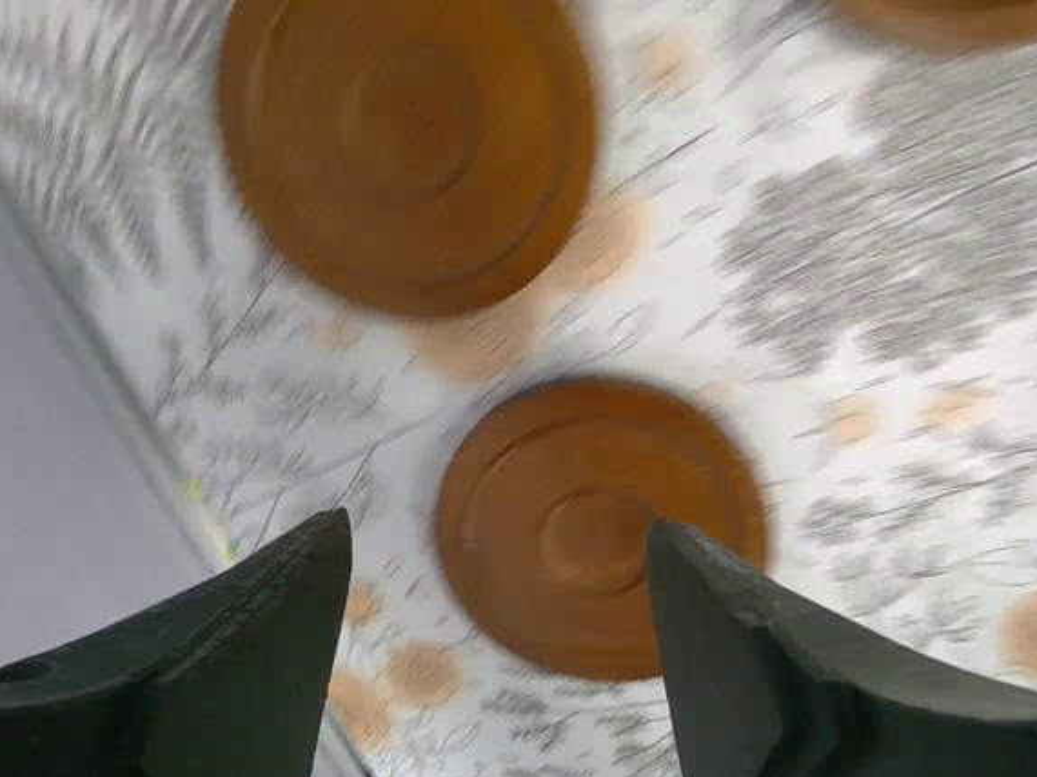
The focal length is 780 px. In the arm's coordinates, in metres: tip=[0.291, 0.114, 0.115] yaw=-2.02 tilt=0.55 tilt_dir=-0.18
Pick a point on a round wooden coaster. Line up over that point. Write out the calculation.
Round wooden coaster: at (594, 454)
Spot straight below the gripper: (556, 394)
Gap right in the image: about 0.013 m
Gap up in the image: about -0.018 m
Image right, in the arm's axes = (cos(yaw), sin(yaw)) = (cos(-2.02), sin(-2.02)) = (-0.434, -0.901)
Image up, in the arm's axes = (-sin(yaw), cos(yaw)) = (0.901, -0.434)
Move = gap right * image right + gap up * image up = 0.013 * (-0.434, -0.901) + (-0.018) * (0.901, -0.434) = (-0.022, -0.004) m
Target = tip + move = (0.291, 0.114) + (-0.022, -0.004) = (0.269, 0.110) m
Distance to move = sqrt((-0.022)^2 + (-0.004)^2) = 0.022 m
Lined up before moving (within 0.02 m)? 0.022 >= 0.02, so no
